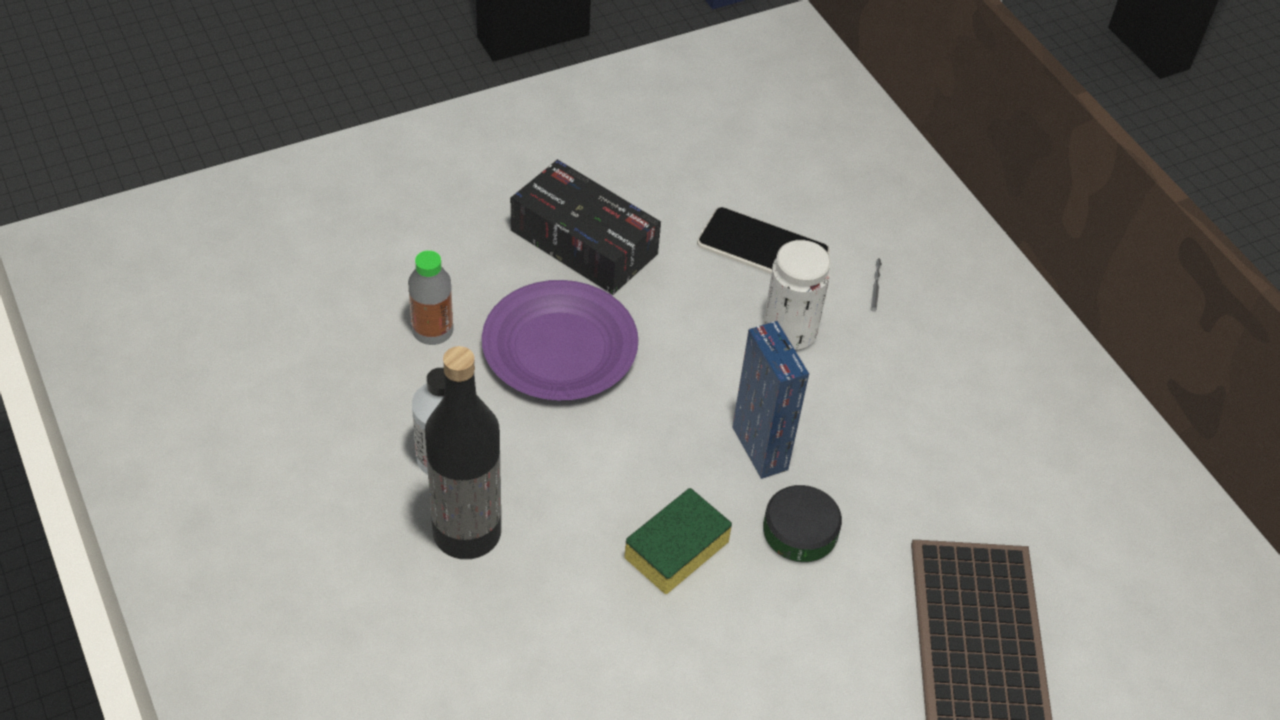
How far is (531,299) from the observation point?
199.8 cm

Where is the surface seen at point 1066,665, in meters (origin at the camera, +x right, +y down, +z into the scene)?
(0.454, 0.325, 1.732)

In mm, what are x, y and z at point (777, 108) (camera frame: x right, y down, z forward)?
(191, -350, 2263)

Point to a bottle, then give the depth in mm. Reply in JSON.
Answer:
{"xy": [463, 464], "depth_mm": 1635}

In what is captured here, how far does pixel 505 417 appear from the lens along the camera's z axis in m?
1.898

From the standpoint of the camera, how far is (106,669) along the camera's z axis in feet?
3.320

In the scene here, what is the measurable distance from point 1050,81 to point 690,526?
2.280 ft

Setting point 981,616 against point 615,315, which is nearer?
point 981,616

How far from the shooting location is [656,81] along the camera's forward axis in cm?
228.4

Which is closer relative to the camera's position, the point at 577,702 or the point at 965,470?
the point at 577,702

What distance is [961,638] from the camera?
172.6 cm

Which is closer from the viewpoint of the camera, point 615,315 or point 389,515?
point 389,515

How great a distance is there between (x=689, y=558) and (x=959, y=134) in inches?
29.79

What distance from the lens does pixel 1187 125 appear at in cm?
341.8

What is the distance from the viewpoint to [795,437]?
5.978ft

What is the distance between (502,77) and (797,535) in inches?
73.03

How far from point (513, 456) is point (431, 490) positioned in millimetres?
177

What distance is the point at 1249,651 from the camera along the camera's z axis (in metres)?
1.755
